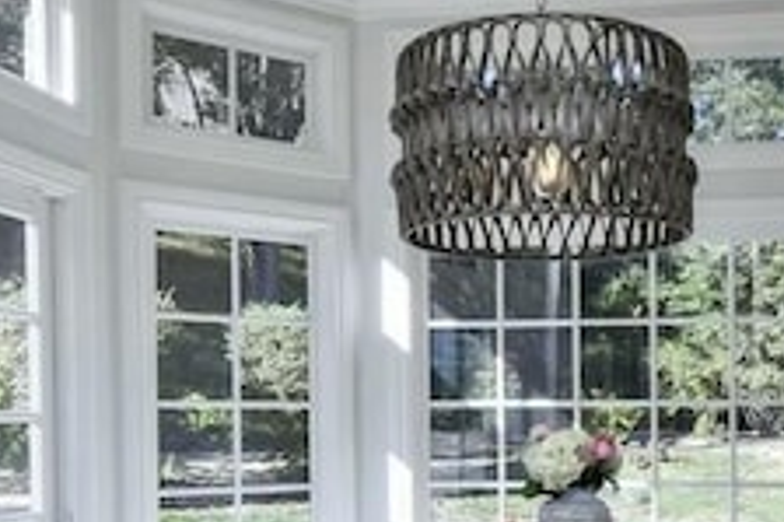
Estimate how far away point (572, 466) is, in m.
2.63
